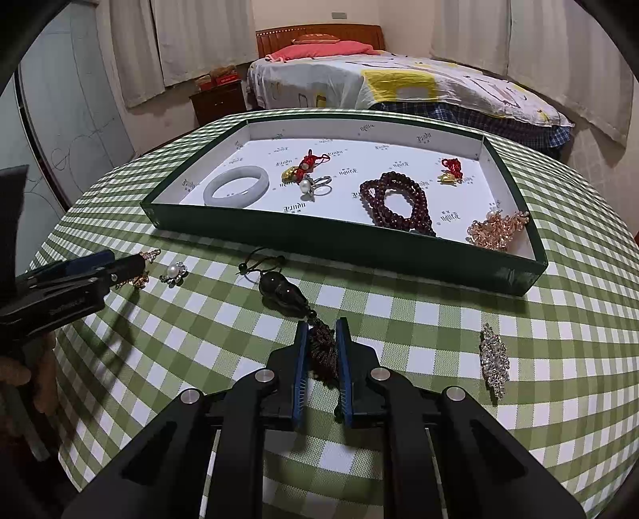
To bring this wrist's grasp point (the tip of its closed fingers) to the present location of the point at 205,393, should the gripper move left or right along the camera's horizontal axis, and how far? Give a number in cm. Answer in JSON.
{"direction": "left", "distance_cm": 6.6}

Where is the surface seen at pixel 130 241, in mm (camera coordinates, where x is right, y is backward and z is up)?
(-211, -206, 28)

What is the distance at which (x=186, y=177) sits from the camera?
0.23 meters

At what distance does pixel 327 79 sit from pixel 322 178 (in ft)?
1.82

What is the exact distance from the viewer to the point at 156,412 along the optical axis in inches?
3.96

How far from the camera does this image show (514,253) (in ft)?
0.46

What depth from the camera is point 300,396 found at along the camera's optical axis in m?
0.07

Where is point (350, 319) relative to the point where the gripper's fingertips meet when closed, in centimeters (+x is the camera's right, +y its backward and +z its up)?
(1.4, -0.5, 0.7)

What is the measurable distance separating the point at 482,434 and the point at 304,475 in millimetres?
81

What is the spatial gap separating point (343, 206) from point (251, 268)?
89 mm

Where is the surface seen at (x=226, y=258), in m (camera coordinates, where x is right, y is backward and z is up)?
(-0.073, -0.173, 0.007)

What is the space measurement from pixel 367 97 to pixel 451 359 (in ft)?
1.75

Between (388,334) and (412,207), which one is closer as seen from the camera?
(388,334)

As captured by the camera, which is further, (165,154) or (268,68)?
(268,68)

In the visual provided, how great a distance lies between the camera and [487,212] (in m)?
0.18

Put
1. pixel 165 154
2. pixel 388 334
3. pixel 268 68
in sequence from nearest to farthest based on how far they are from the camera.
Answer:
1. pixel 388 334
2. pixel 165 154
3. pixel 268 68

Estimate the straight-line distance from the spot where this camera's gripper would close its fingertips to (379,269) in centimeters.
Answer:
5.5

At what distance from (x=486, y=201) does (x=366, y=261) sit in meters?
0.15

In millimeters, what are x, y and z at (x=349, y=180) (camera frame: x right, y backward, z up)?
(25, -221, 82)

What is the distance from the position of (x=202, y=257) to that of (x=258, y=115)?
49.1 centimetres

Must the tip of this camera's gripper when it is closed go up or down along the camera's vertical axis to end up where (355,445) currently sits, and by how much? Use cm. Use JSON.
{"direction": "down", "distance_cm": 4.6}

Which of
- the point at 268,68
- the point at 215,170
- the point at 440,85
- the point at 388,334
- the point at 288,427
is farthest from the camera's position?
the point at 268,68

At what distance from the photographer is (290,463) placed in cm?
8.6

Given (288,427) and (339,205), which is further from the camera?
(339,205)

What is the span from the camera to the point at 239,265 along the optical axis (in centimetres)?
16.7

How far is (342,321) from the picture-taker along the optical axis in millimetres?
111

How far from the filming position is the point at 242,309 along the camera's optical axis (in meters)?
0.14
